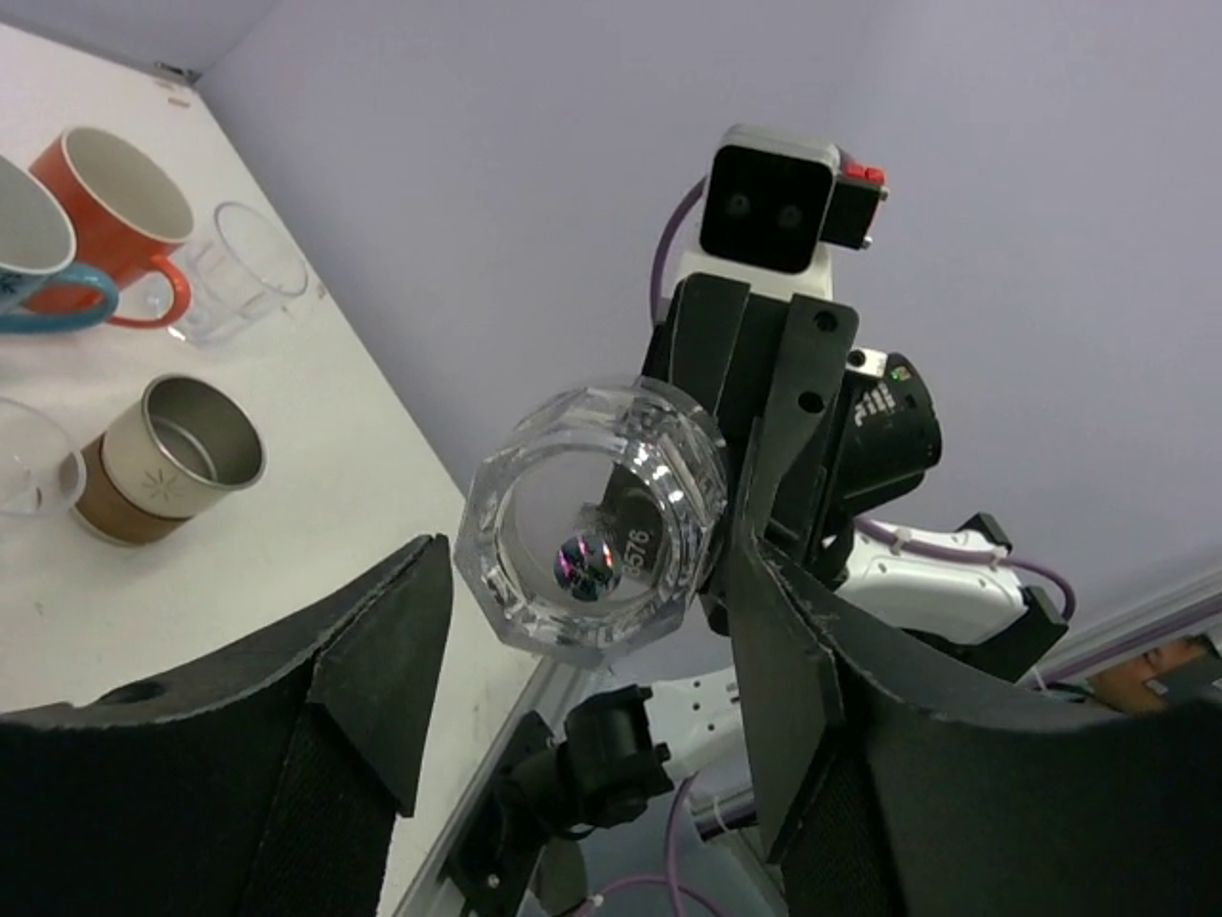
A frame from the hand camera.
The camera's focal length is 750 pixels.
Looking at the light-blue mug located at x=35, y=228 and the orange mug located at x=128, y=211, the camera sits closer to the light-blue mug.
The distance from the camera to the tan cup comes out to thirty-nine centimetres.
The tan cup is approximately seven centimetres in width.
